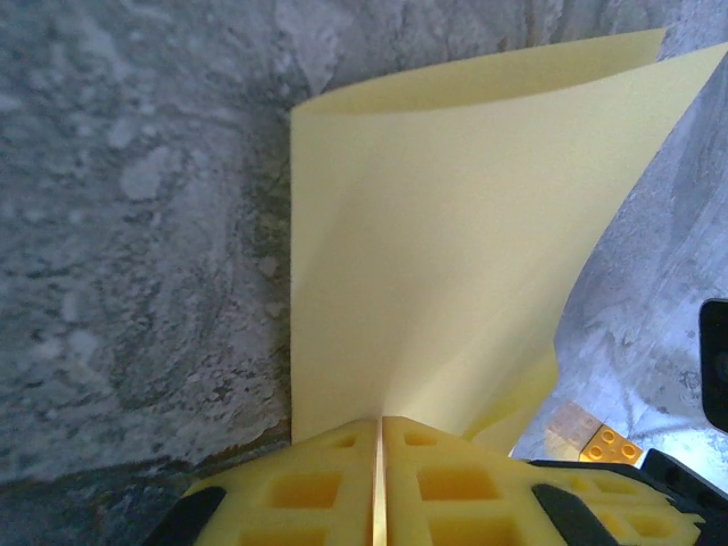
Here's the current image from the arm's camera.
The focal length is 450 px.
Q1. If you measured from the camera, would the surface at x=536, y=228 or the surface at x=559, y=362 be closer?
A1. The surface at x=536, y=228.

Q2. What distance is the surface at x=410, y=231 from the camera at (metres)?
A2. 0.069 meters.

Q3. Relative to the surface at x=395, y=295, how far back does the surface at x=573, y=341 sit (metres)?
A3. 0.094 meters.

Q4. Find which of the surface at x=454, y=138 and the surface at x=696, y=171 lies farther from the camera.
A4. The surface at x=696, y=171.

